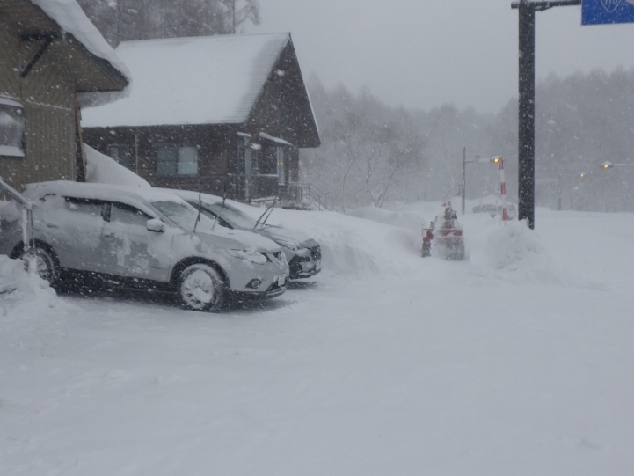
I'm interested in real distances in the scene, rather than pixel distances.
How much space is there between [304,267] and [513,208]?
134 feet

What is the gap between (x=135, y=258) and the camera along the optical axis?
27.5 ft

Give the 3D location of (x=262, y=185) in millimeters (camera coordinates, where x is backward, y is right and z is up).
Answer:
(-25008, -2311, 2233)

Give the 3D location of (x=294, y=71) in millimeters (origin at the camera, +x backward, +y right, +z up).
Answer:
(-25653, -1005, 7234)

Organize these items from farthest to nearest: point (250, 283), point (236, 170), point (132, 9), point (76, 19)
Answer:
point (132, 9) > point (236, 170) > point (76, 19) > point (250, 283)

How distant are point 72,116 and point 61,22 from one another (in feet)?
11.2

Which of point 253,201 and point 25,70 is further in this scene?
point 253,201

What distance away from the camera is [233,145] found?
22409 millimetres

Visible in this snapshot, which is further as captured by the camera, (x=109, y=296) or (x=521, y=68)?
(x=521, y=68)

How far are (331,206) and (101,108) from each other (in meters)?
27.2

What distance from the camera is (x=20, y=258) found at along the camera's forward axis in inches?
339

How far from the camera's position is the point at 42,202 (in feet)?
29.6

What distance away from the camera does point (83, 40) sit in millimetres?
11250

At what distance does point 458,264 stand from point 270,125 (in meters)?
14.2

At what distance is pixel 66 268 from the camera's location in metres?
8.64

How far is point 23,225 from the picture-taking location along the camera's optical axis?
844 cm

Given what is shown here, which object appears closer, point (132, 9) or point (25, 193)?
point (25, 193)

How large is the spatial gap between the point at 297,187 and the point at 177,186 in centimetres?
768

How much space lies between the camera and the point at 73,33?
11.0 metres

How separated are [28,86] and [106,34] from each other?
24.9m

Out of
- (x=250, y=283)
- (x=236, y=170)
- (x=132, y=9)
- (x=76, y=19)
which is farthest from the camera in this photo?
(x=132, y=9)

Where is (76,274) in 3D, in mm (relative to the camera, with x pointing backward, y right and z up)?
(-8633, -3526, -538)

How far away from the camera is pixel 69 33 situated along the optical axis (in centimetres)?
1107
